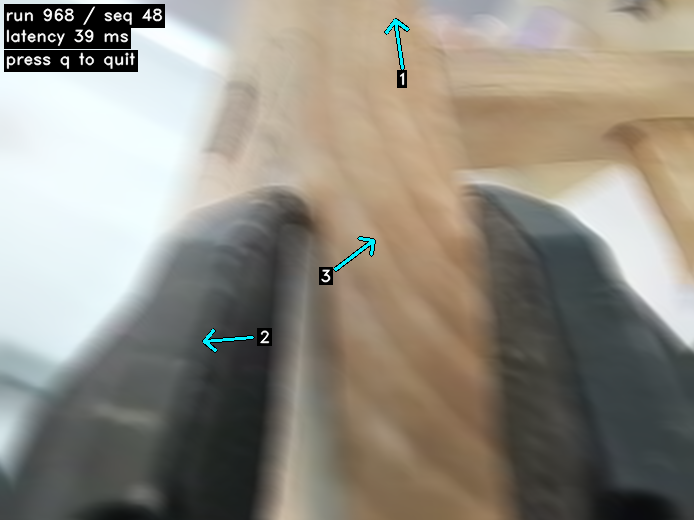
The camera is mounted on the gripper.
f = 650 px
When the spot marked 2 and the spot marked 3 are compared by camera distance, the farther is the spot marked 3.
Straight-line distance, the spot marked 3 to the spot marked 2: 4 centimetres.
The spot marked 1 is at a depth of 12 centimetres.
